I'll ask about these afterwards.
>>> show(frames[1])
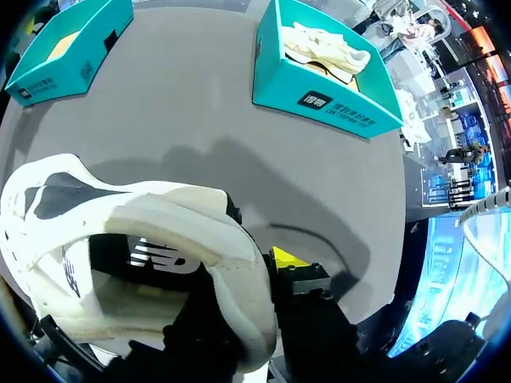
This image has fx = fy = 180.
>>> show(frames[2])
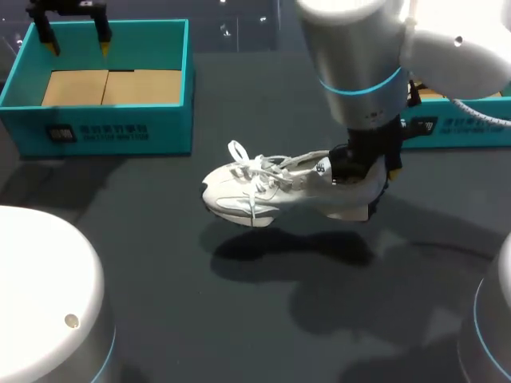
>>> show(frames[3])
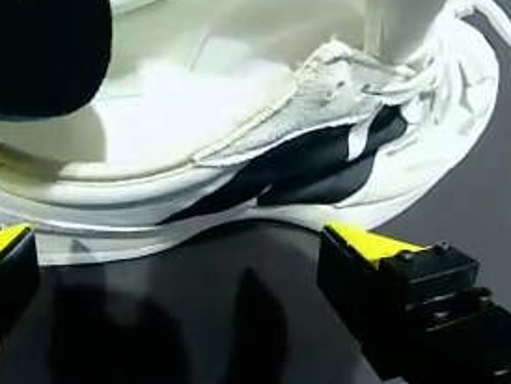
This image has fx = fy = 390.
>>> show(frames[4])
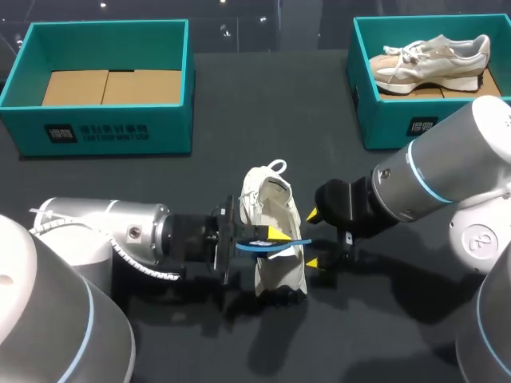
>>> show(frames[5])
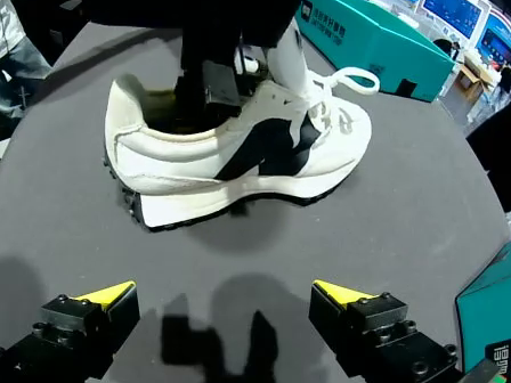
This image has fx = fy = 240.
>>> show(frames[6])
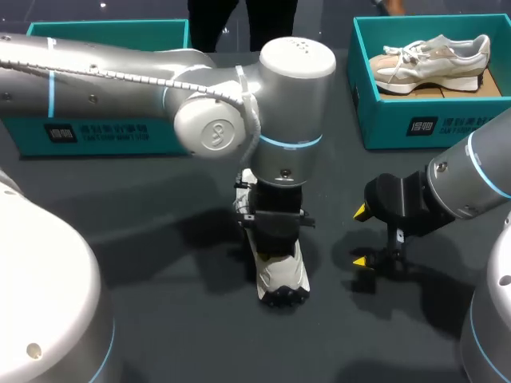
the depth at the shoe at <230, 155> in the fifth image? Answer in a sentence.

The camera is 18.0 cm from the shoe at <230, 155> in the fifth image.

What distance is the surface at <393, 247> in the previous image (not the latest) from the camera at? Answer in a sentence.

Its depth is about 24.2 cm.

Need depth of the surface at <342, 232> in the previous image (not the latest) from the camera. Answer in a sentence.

I'd estimate 24.2 cm.

